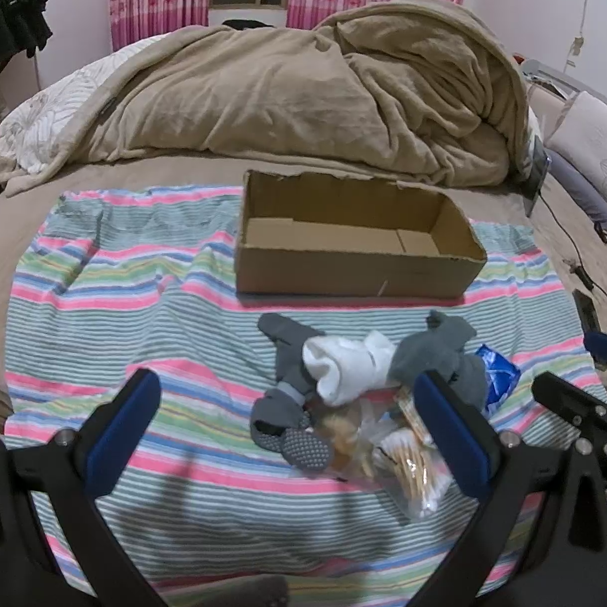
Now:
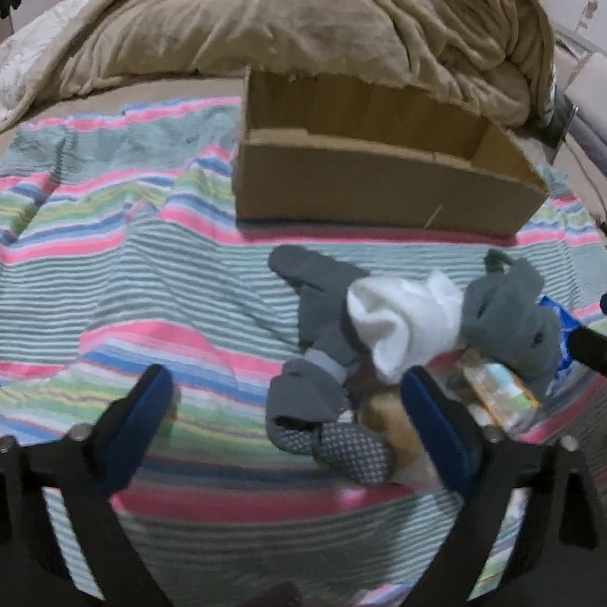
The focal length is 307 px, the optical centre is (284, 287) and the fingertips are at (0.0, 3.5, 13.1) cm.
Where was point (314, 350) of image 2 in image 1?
[283, 383]
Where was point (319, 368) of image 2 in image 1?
[286, 394]
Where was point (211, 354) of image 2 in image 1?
[216, 382]
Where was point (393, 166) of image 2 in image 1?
[344, 258]
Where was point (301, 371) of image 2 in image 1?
[273, 395]
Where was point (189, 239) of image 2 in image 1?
[203, 306]
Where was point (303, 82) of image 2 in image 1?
[289, 181]
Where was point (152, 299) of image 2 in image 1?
[179, 345]
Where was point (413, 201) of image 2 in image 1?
[367, 278]
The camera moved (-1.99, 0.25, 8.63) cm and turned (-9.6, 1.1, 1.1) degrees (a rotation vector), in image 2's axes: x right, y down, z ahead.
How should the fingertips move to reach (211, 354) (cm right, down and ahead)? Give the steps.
In image 1: (216, 382)
Lens distortion: too large to triangulate
Depth by eye: about 14.6 cm
Right of the camera: about -3.6 cm
Down from the camera: about 3.3 cm
Offset = (right, down, depth) - fingertips = (-3.6, 3.3, 14.6) - (0.0, 3.5, 13.1) = (-3.6, -0.2, 1.5) cm
If I closed now, would that point be between the fingertips? no
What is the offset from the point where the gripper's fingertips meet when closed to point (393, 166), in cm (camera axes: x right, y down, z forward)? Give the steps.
In image 1: (344, 258)
Lens distortion: too large to triangulate
Depth by eye: about 16.3 cm
Right of the camera: about 6.4 cm
Down from the camera: about -7.2 cm
Offset = (right, down, depth) - fingertips = (6.4, -7.2, 16.3) - (0.0, 3.5, 13.1) = (6.4, -10.7, 3.2) cm
If I closed now, would that point be between the fingertips? no
